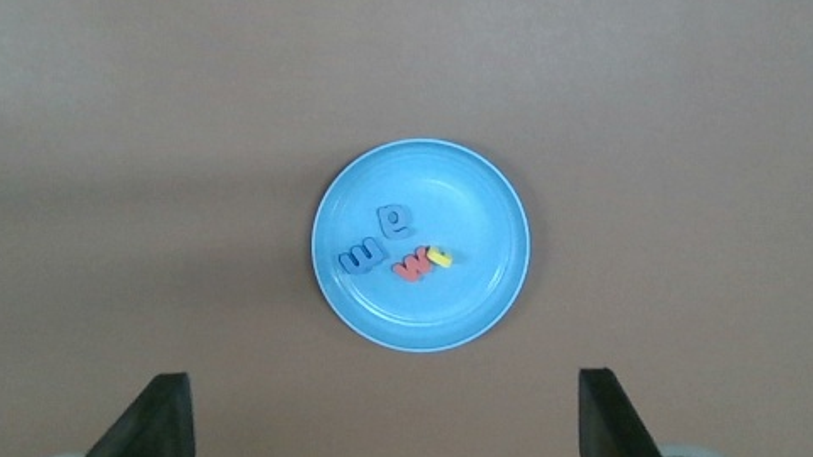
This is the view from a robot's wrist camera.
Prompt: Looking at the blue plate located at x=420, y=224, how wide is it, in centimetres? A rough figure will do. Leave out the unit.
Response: 20

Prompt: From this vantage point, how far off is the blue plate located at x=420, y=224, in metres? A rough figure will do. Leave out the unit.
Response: 0.61

